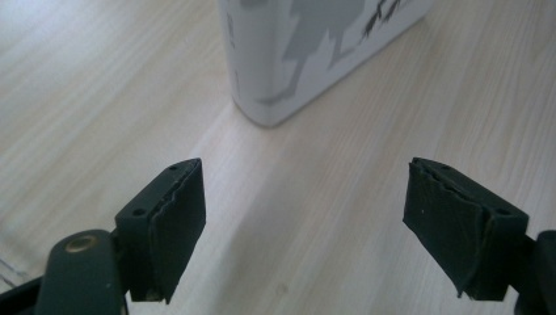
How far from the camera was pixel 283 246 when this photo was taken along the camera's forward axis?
147mm

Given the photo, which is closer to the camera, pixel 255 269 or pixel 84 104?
pixel 255 269

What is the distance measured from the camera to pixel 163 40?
0.612 feet

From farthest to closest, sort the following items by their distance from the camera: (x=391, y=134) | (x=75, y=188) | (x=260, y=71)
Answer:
(x=391, y=134) > (x=75, y=188) > (x=260, y=71)

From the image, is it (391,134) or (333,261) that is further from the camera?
(391,134)

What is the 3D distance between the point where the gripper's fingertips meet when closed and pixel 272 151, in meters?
0.054

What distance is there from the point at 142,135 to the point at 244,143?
2.31 inches

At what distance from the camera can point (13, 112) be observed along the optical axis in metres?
0.163

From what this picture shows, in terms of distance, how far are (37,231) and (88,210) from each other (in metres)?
0.025

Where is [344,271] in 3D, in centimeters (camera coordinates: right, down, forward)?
(3.4, 5.8, 14.5)

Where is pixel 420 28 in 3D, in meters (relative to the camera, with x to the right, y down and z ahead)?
(0.103, -0.094, 0.204)

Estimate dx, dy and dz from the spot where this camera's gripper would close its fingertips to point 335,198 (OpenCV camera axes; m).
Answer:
(0.022, 0.015, 0.044)

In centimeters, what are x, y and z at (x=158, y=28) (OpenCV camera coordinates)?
(-8.1, -8.7, 19.0)

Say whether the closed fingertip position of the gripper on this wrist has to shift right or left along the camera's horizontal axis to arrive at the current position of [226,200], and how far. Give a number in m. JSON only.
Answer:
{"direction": "left", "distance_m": 0.038}

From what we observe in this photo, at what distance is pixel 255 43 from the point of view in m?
0.116

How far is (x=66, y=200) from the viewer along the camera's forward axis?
148mm

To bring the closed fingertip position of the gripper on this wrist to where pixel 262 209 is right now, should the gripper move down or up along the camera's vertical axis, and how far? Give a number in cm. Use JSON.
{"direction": "down", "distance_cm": 2.0}

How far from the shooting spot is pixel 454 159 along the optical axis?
0.170 meters

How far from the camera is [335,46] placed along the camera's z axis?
5.70 inches

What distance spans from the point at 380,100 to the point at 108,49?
7.01 inches

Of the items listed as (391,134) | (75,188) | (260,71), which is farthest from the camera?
(391,134)

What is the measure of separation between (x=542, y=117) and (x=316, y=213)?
0.164m

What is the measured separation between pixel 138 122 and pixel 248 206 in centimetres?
8.1

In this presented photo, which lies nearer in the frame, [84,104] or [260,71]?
[260,71]

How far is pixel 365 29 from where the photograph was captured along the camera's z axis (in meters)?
0.155

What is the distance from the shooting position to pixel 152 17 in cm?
19.2

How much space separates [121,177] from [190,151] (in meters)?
0.039
